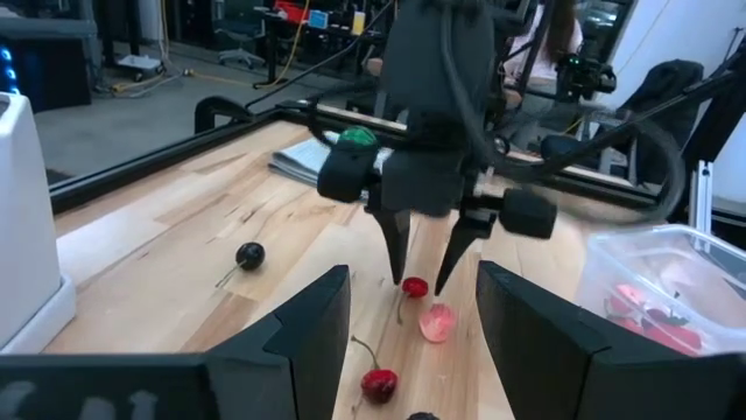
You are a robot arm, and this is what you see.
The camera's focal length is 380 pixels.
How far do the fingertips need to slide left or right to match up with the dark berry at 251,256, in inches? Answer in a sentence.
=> The off-center distance of the dark berry at 251,256 from the gripper centerline is 4.7 inches to the left.
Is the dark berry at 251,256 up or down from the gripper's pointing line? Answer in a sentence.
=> In the gripper frame, pointing straight at the dark berry at 251,256 requires the gripper to move down.
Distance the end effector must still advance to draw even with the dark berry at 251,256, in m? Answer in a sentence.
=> The gripper's remaining advance to be level with the dark berry at 251,256 is 0.198 metres.
